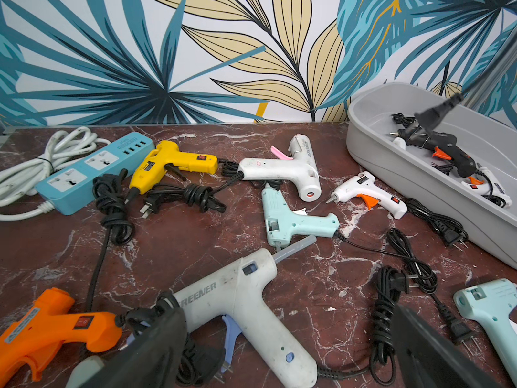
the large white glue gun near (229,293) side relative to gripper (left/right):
Left.
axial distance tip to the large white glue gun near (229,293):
10.6 centimeters.
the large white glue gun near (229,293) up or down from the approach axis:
Down.
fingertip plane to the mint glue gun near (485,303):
13.5 centimeters.
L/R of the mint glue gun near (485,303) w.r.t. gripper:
Right.
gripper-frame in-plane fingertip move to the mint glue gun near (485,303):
Right: 26.7 centimeters / down: 16.9 centimeters.
